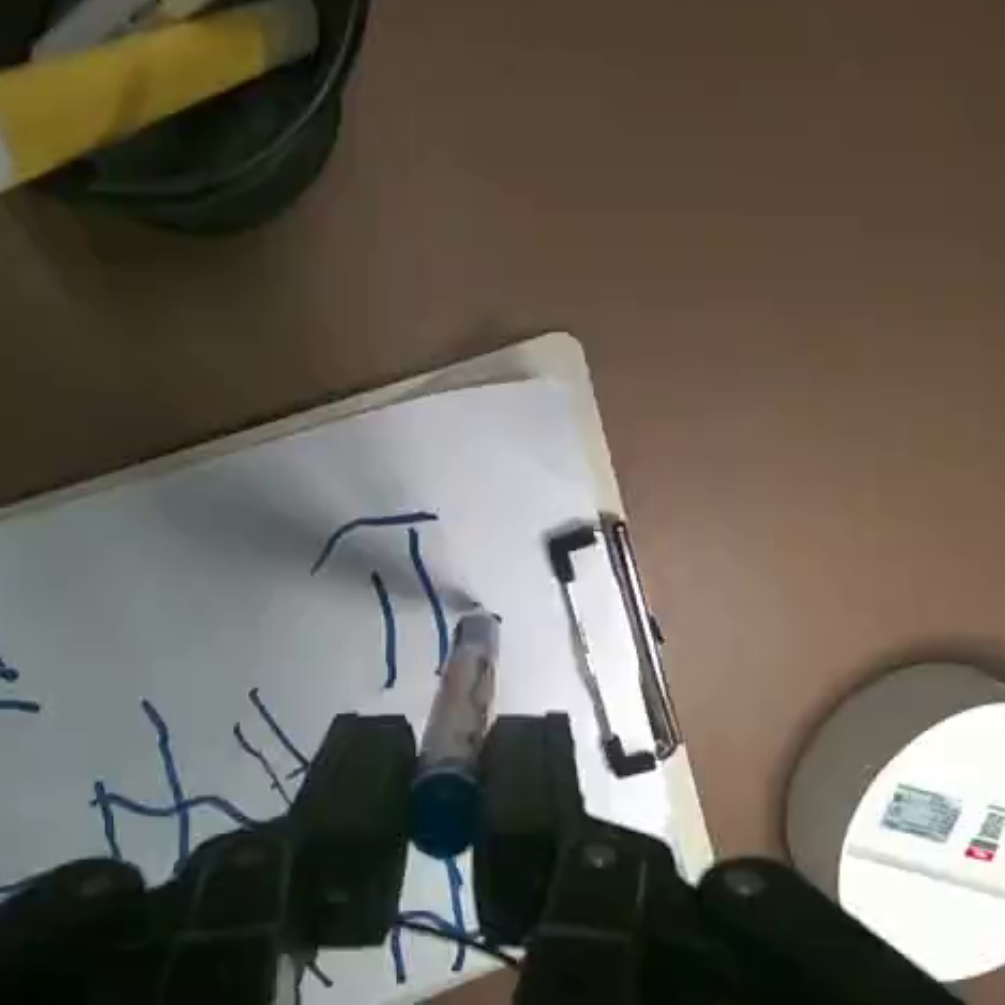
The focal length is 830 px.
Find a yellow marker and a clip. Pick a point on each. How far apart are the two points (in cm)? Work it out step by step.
Yellow marker: at (116, 84), depth ≈ 15.2 cm
Clip: at (598, 646), depth ≈ 29.0 cm
Gap in the image plane ≈ 16.5 cm
Depth gap = 29.0 - 15.2 = 13.8 cm
Straight-line distance = √(gap in the image plane² + depth gap²) = √(16.5² + 13.8²) = 21.5 cm
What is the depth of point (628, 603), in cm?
28.9
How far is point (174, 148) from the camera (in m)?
0.230
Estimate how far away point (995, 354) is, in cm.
30.4
